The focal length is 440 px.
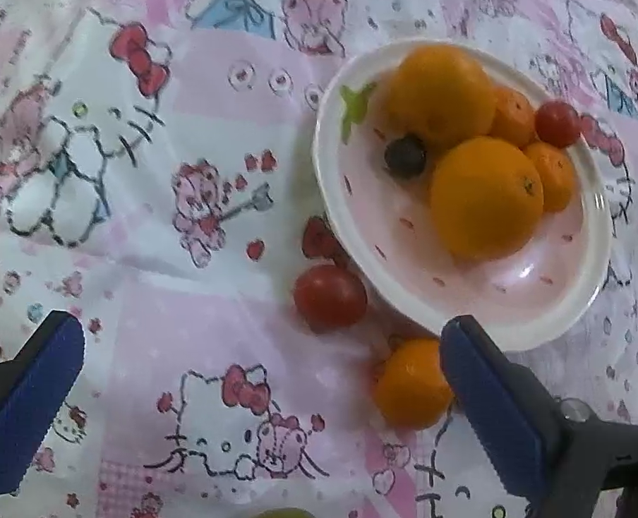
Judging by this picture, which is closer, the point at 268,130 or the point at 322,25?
the point at 268,130

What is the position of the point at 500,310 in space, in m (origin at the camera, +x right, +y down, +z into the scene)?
(0.099, 0.030, 0.222)

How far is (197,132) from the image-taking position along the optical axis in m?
0.212

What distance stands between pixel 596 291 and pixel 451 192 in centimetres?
11.0

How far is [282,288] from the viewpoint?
20.7 centimetres

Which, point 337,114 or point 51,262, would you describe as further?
point 337,114

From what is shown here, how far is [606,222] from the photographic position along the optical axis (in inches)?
9.21

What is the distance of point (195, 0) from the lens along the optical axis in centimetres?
23.0

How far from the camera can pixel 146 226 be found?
7.55 inches

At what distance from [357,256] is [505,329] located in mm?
87

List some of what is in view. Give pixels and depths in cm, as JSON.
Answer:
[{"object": "pink-and-white cartoon-cat patterned cloth", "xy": [131, 136], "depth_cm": 19.6}]

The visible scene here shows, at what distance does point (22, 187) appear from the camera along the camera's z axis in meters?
0.173

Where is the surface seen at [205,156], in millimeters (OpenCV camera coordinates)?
(-57, -52, 211)

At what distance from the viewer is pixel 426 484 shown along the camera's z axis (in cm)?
19.0

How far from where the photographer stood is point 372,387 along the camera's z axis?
20.3 centimetres

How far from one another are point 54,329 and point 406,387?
13.9 cm

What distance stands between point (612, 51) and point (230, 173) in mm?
371

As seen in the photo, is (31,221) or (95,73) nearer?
(31,221)
